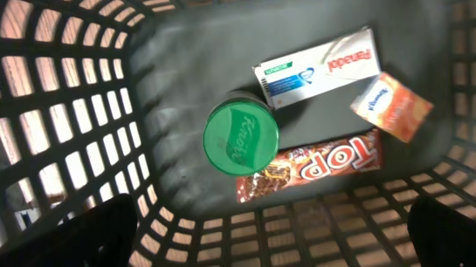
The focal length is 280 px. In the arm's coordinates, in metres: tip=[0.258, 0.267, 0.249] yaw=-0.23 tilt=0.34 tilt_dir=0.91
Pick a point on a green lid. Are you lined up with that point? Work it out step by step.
Green lid: at (242, 132)
Spot straight below the gripper: (246, 132)
Error right in the picture ≈ -0.002 m
Error up in the picture ≈ 0.001 m
Picture right, in the arm's axes = (cos(yaw), sin(yaw)) = (cos(-0.23), sin(-0.23)) = (0.974, -0.228)
Picture up, in the arm's axes = (-sin(yaw), cos(yaw)) = (0.228, 0.974)
Move = error right × picture right + error up × picture up = -0.002 × (0.974, -0.228) + 0.001 × (0.228, 0.974) = (-0.002, 0.001) m
New position = tip + move = (0.258, 0.267) + (-0.002, 0.001) = (0.256, 0.268) m
Distance to move = √((-0.002)² + 0.001²) = 0.002 m
Lined up (within 0.02 m)? 0.002 < 0.02, so yes
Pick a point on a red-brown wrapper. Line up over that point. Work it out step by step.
Red-brown wrapper: at (347, 156)
Spot straight below the gripper: (246, 132)
Error right in the picture ≈ 0.120 m
Error up in the picture ≈ -0.052 m
Picture right, in the arm's axes = (cos(yaw), sin(yaw)) = (cos(-0.23), sin(-0.23)) = (0.974, -0.228)
Picture up, in the arm's axes = (-sin(yaw), cos(yaw)) = (0.228, 0.974)
Move = error right × picture right + error up × picture up = 0.120 × (0.974, -0.228) + (-0.052) × (0.228, 0.974) = (0.105, -0.078) m
New position = tip + move = (0.258, 0.267) + (0.105, -0.078) = (0.363, 0.189) m
Distance to move = √(0.105² + (-0.078)²) = 0.131 m
Lined up to begin with (within 0.02 m)? 0.131 ≥ 0.02, so no
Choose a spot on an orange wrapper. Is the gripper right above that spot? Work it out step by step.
Orange wrapper: at (389, 106)
Spot straight below the gripper: (246, 132)
Error right in the picture ≈ 0.161 m
Error up in the picture ≈ 0.007 m
Picture right, in the arm's axes = (cos(yaw), sin(yaw)) = (cos(-0.23), sin(-0.23)) = (0.974, -0.228)
Picture up, in the arm's axes = (-sin(yaw), cos(yaw)) = (0.228, 0.974)
Move = error right × picture right + error up × picture up = 0.161 × (0.974, -0.228) + 0.007 × (0.228, 0.974) = (0.158, -0.030) m
New position = tip + move = (0.258, 0.267) + (0.158, -0.030) = (0.416, 0.237) m
Distance to move = √(0.158² + (-0.030)²) = 0.161 m
Lined up (within 0.02 m)? 0.161 ≥ 0.02, so no
